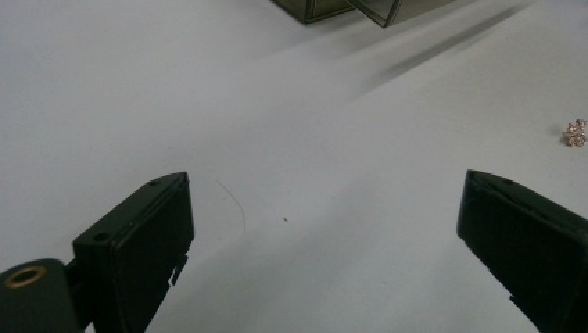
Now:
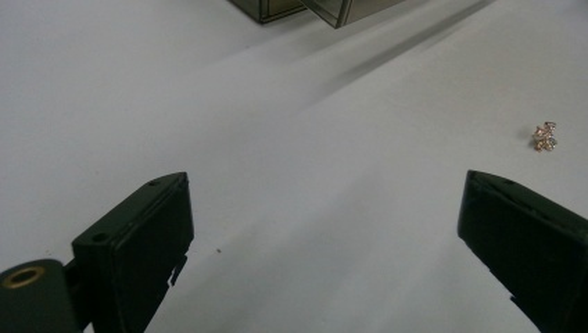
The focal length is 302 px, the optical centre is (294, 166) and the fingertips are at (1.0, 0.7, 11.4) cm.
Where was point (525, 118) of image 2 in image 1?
[555, 117]
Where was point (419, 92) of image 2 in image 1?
[454, 90]
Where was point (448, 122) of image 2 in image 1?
[482, 119]
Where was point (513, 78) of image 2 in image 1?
[542, 80]
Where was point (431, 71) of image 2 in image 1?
[465, 72]
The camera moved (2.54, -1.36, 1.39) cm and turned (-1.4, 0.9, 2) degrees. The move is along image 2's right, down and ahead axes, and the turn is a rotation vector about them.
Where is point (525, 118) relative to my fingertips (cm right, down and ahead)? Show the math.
Match in image 1: (555, 117)
Lens distortion: small
Without the rotation = (555, 117) rotated by (1.4, -0.9, -2) degrees = (546, 101)
Disparity in x = 546 - 525 = 21 px
Pixels from centre = 546 - 294 = 252 px
Depth = (focal length · move right - pixels from centre · move ahead) / disparity = (302 · 2.54 - 252 · 1.39) / 21 = (767.08 - 350.28) / 21 = 416.8 / 21 = 19.8 cm
Right of the camera ≈ 15.3 cm
Down from the camera ≈ -3.2 cm
From the fingertips = (right, down, depth) - fingertips = (15.3, -3.2, 19.8) - (1.0, 0.7, 11.4) = (14.3, -3.9, 8.4) cm
Would the fingertips close on that exact spot? no
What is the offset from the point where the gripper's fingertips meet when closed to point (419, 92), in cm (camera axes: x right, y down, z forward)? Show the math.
Match in image 1: (454, 90)
Lens distortion: small
Without the rotation = (454, 90) rotated by (1.4, -0.9, -2) degrees = (446, 77)
Disparity in x = 446 - 419 = 27 px
Pixels from centre = 446 - 294 = 152 px
Depth = (focal length · move right - pixels from centre · move ahead) / disparity = (302 · 2.54 - 152 · 1.39) / 27 = (767.08 - 211.28) / 27 = 555.8 / 27 = 20.6 cm
Right of the camera = (x - centre x) · depth / focal length = (419 - 294) · 20.6 / 302 = 8.5 cm
Down from the camera = (y - centre y) · depth / focal length = (92 - 166) · 20.6 / 302 = -5.0 cm
From the fingertips = (right, down, depth) - fingertips = (8.5, -5.0, 20.6) - (1.0, 0.7, 11.4) = (7.5, -5.7, 9.2) cm
Would the fingertips close on that exact spot? no
